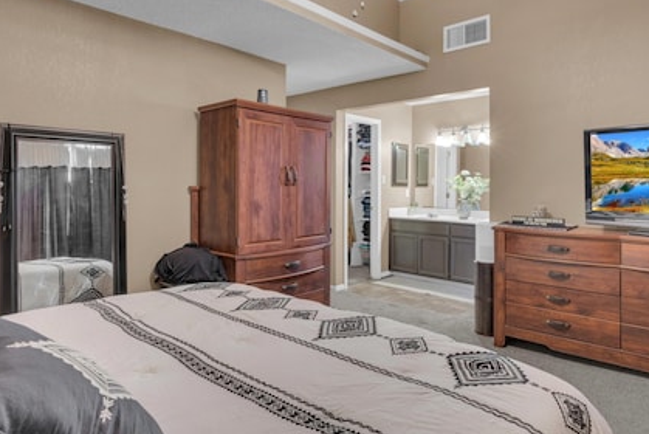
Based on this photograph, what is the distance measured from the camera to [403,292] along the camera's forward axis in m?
5.17

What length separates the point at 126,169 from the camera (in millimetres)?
3189

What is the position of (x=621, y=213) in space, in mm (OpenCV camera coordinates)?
(2079, -28, 2930)

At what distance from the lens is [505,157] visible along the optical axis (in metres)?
3.82

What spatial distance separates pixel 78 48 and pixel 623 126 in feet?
12.3

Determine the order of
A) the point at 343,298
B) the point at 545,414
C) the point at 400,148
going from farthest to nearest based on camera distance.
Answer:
the point at 400,148
the point at 343,298
the point at 545,414

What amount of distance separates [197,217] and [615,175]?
3.12 m

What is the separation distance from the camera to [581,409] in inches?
46.0

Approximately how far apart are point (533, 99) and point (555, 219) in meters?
1.04

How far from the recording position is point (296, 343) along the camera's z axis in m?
1.51

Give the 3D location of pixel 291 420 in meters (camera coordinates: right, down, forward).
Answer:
(-0.07, 0.46, 1.04)

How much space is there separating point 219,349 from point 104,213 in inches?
78.9

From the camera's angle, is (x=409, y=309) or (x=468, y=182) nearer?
(x=409, y=309)

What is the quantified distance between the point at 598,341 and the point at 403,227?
3.29 meters

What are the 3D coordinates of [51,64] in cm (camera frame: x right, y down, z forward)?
(-168, -95, 282)

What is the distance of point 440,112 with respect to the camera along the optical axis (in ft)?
19.9

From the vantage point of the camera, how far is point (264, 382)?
4.05 ft

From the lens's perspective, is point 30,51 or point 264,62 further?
point 264,62

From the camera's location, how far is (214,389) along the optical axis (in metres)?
1.21

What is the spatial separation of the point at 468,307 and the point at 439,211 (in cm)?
199

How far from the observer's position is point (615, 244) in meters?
2.77

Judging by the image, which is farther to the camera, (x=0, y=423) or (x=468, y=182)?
(x=468, y=182)

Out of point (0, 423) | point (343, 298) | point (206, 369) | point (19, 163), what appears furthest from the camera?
point (343, 298)
